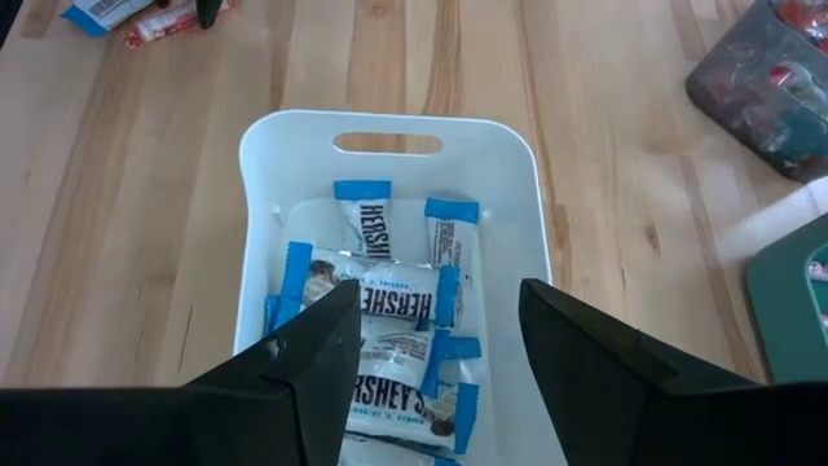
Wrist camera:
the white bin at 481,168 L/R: Right
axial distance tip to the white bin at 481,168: 13.3 cm
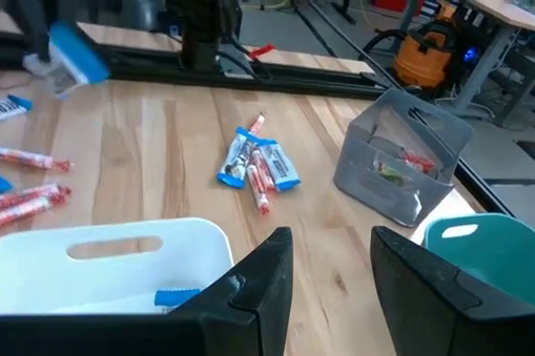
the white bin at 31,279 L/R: Left
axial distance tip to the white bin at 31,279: 8.1 cm
